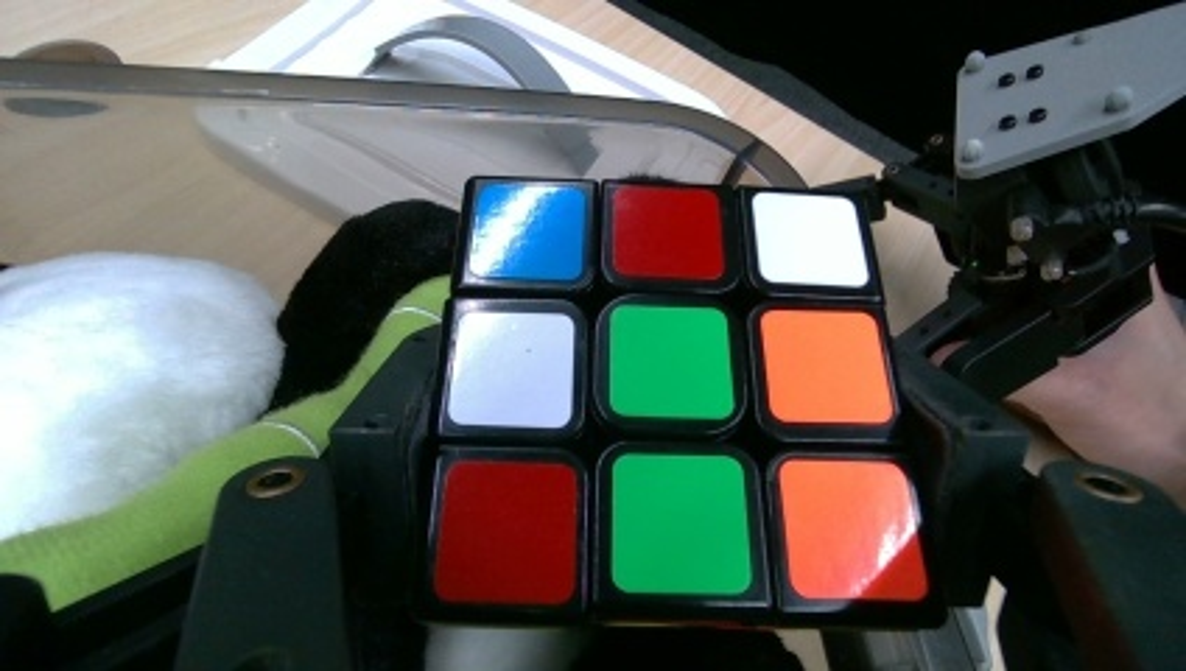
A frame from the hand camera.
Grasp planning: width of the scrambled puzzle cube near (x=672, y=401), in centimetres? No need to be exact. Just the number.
6
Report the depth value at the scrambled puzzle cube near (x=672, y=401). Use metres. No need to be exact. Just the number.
0.08
